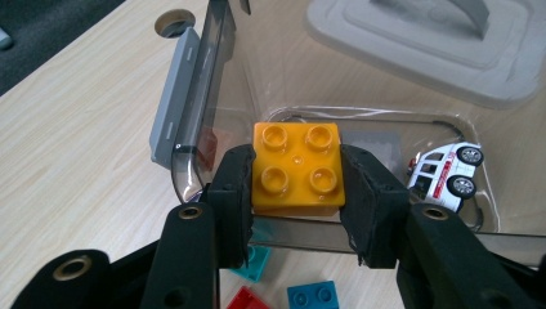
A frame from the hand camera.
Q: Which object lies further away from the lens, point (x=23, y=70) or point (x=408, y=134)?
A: point (x=23, y=70)
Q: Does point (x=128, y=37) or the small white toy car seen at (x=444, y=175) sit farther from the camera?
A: point (x=128, y=37)
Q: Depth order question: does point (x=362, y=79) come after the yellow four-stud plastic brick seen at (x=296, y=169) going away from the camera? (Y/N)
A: Y
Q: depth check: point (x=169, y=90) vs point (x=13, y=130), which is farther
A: point (x=13, y=130)
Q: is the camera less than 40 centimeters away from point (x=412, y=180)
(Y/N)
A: Y
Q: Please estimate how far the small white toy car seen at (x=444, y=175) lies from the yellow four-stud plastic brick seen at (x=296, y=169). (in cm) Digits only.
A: 14.8
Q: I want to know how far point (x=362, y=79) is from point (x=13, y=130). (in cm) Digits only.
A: 35.9
